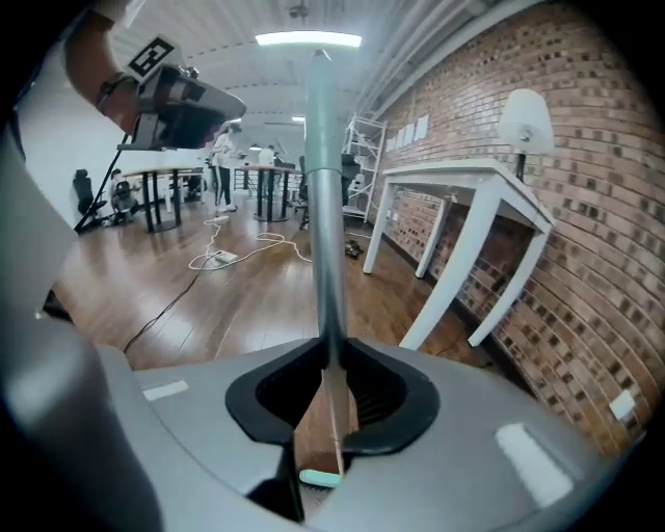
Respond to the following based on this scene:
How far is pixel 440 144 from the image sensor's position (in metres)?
1.09

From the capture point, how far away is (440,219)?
1.06m

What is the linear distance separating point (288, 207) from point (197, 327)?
3.37 metres

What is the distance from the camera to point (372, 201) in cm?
284.5

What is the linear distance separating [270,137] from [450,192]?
620.8cm

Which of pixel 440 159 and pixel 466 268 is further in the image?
pixel 440 159

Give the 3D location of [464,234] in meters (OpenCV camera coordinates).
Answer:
(0.364, -0.077, 0.358)

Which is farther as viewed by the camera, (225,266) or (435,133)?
(435,133)

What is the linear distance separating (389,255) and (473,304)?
39.91 inches

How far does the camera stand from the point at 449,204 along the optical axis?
1.01 m

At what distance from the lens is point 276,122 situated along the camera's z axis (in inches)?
162.18

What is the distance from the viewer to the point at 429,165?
1.594 feet

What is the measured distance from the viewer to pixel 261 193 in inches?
90.01

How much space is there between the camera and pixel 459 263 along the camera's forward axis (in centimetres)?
37.7

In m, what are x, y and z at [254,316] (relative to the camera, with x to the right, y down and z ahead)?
(-0.384, 0.262, 0.681)

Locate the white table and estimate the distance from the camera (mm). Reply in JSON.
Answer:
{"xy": [457, 260], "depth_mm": 382}

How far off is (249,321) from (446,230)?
145.2 centimetres

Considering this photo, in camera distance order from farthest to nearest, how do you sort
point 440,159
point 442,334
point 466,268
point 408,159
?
point 408,159, point 440,159, point 442,334, point 466,268
